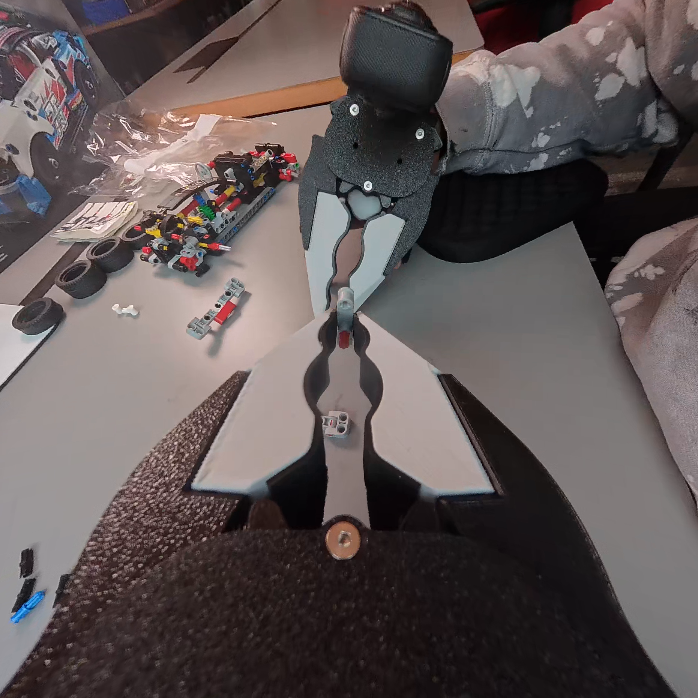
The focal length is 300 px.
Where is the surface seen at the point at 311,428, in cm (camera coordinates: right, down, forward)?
(-1.0, 2.0, 7.7)

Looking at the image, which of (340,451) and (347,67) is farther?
(340,451)

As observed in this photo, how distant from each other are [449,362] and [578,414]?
0.081 metres

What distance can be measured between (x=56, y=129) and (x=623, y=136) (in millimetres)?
720

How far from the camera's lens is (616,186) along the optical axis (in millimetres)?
1163

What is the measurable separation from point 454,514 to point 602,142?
366 mm

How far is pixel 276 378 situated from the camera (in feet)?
0.309

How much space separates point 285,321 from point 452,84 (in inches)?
9.27

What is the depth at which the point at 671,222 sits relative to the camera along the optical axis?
12.34 inches

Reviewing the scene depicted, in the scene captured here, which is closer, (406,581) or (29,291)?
(406,581)

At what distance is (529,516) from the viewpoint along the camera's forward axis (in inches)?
2.35

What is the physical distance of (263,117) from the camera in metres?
0.555

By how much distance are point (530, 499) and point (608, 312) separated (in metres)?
0.223

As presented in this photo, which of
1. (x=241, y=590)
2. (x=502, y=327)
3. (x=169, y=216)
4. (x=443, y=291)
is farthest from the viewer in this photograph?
(x=169, y=216)

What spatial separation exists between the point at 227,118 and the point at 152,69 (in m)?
3.113

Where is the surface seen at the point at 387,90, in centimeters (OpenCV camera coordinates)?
(1.5, -10.4, 12.1)

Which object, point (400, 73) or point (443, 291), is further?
point (443, 291)

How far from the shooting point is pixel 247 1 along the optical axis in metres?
3.264

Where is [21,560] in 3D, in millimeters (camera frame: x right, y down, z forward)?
(-214, 138, 197)

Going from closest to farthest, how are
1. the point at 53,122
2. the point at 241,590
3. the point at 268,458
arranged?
the point at 241,590
the point at 268,458
the point at 53,122

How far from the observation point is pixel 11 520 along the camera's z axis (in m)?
0.214

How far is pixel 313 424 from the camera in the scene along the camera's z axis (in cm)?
7.8

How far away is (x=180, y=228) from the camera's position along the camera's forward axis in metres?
0.308
